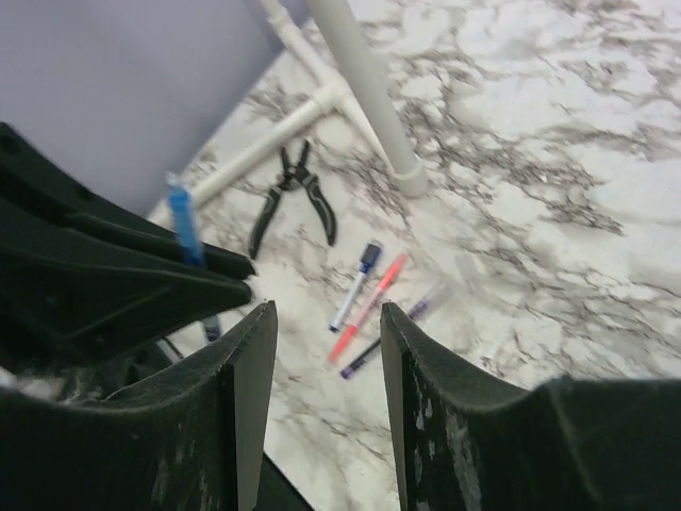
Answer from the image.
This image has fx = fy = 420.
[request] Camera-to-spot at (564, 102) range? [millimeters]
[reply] about 450 mm
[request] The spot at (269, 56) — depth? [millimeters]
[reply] about 712 mm
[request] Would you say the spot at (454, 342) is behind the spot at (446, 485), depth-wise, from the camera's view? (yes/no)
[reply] yes
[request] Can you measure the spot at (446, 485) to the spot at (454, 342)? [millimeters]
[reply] about 351 mm
